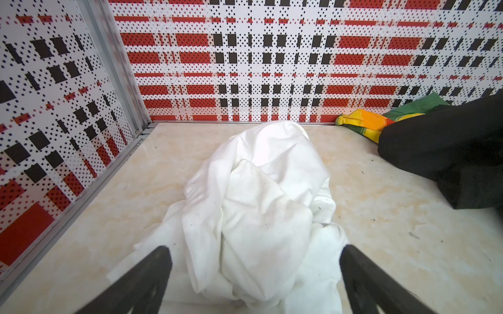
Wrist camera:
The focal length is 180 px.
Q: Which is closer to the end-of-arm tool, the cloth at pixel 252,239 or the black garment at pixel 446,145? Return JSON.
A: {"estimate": "cloth"}
